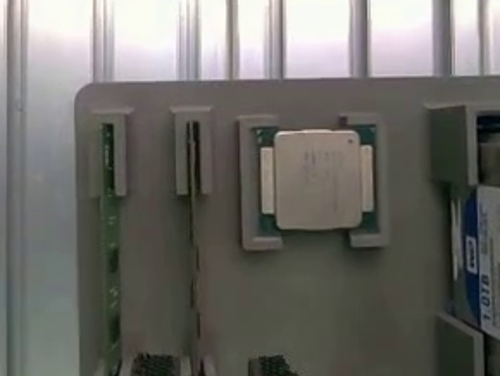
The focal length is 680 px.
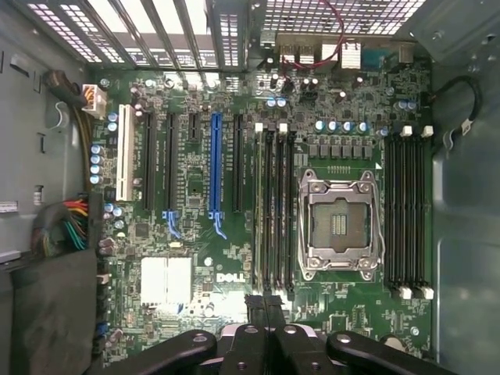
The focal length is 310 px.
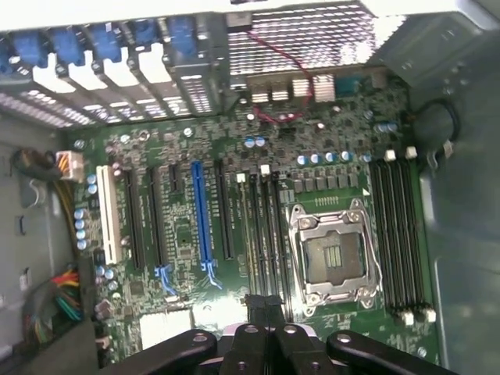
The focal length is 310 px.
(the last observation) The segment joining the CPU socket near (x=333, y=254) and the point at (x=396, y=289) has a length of 6.9 centimeters.
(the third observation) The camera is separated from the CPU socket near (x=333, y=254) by 29.1 centimeters.
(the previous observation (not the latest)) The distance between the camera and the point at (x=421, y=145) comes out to 29.7 centimeters.
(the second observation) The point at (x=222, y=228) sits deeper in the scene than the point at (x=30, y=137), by 7.4 centimeters.
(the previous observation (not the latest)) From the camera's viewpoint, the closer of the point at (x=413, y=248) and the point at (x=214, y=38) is the point at (x=214, y=38).
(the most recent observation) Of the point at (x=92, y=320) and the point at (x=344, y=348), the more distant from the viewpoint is the point at (x=92, y=320).
